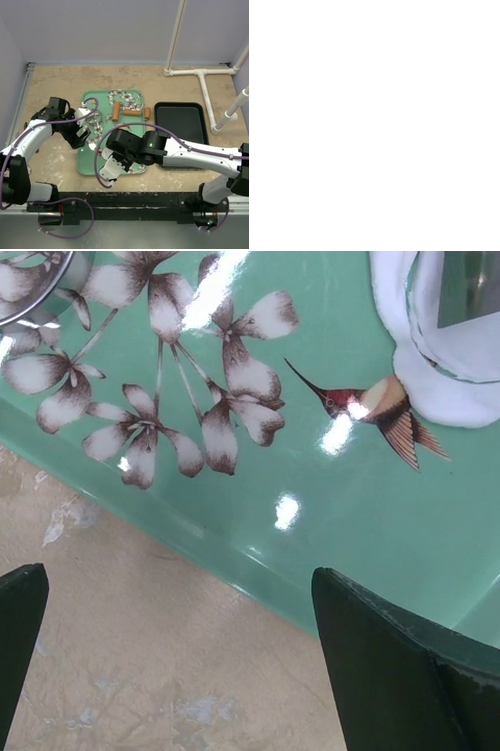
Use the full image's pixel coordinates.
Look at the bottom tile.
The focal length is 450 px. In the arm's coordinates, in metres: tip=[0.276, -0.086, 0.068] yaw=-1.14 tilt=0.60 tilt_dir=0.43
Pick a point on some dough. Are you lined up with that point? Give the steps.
Dough: pixel (473, 376)
Spot straight below the gripper: (182, 533)
Offset right in the picture ≈ 0.121 m
Offset up in the picture ≈ 0.068 m
Picture right, in the arm's axes = (cos(yaw), sin(yaw)) = (cos(-1.14), sin(-1.14)) = (0.418, -0.909)
Picture up, in the arm's axes = (-sin(yaw), cos(yaw)) = (0.909, 0.418)
Move = offset right × picture right + offset up × picture up = 0.121 × (0.418, -0.909) + 0.068 × (0.909, 0.418) = (0.112, -0.082) m
Goal = tip + move = (0.276, -0.086) + (0.112, -0.082) = (0.388, -0.168) m
Length of the move = √(0.112² + (-0.082)²) = 0.139 m
Lined up (within 0.02 m)? 0.139 ≥ 0.02, so no
